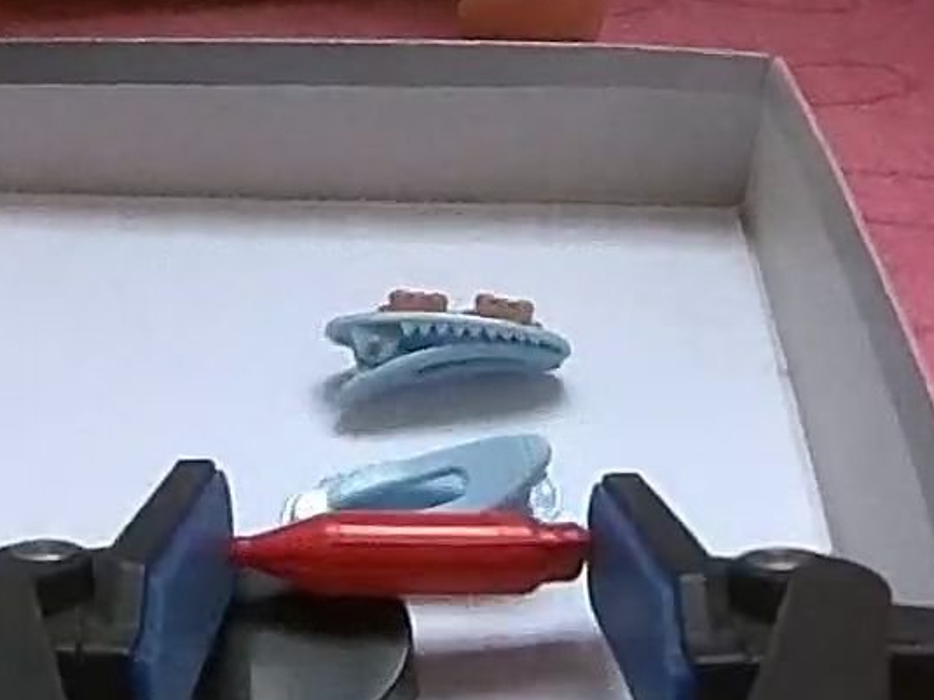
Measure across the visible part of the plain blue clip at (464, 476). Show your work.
Actual span ≈ 3.2 cm
Edges: (326, 478), (546, 475)
Apparent span = √((546 - 326)² + (478 - 475)²) = 220 px
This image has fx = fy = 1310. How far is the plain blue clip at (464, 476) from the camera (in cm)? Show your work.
Depth = focal length × actual span / apparent span = 1310 × 3.2 / 220 = 19.1 cm
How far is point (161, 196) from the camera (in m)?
0.263
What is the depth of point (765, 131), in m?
0.243
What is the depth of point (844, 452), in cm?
18.5
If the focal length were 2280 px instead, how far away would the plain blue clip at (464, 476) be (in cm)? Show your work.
Depth = focal length × actual span / apparent span = 2280 × 3.2 / 220 = 33.2 cm
